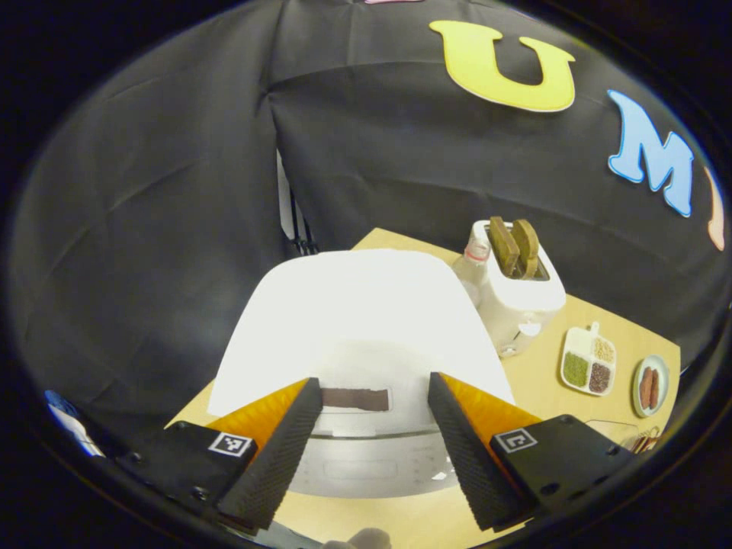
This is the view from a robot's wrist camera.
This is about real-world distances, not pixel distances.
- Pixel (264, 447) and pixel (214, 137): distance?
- 24.5 in
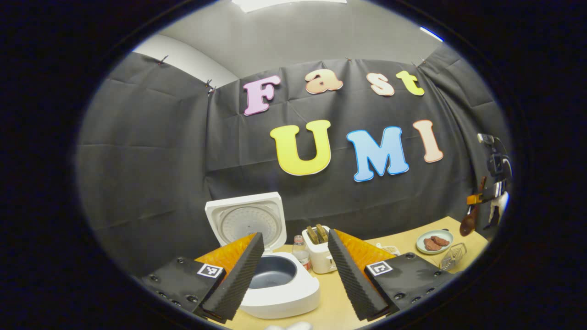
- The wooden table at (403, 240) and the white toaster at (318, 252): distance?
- 19.8 in
